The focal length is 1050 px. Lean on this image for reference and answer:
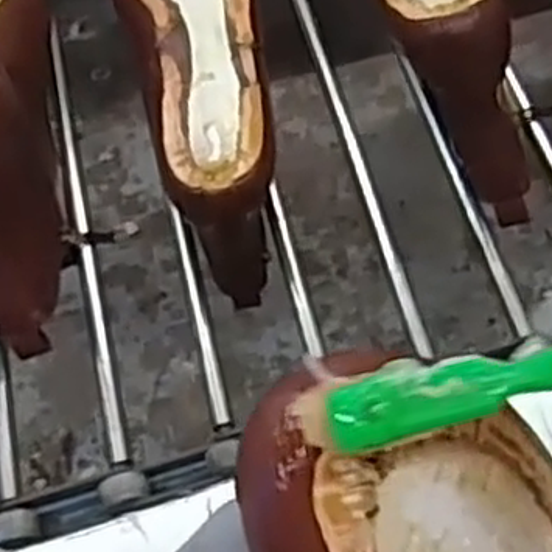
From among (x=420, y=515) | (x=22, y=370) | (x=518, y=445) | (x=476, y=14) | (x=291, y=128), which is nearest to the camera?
(x=420, y=515)

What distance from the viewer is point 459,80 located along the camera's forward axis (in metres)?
0.580

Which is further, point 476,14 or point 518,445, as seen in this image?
point 476,14

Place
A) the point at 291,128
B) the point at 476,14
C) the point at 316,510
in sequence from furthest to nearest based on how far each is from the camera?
the point at 291,128 → the point at 476,14 → the point at 316,510

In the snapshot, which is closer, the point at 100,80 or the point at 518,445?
the point at 518,445

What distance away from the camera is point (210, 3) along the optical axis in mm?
637

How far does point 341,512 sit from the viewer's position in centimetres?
24.7

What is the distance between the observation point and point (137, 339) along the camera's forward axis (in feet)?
2.654

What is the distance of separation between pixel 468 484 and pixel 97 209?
0.618 meters

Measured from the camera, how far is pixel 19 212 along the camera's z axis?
608mm

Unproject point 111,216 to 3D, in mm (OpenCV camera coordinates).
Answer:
(-131, -48, 855)

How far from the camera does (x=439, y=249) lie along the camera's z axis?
0.825 metres

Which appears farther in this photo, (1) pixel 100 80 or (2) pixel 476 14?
(1) pixel 100 80

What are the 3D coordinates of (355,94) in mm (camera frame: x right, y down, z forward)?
(69, -159, 909)

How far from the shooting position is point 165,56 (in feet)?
2.054

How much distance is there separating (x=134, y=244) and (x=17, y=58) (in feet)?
0.735

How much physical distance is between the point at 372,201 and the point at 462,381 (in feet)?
1.383

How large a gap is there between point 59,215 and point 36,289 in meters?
0.060

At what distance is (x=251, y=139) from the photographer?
600 millimetres

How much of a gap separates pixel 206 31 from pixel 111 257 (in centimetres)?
26.7

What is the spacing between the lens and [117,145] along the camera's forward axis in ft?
2.910

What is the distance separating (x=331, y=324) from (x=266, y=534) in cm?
53.4

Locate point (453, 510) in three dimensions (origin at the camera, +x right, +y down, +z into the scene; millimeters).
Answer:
(46, 61, 279)
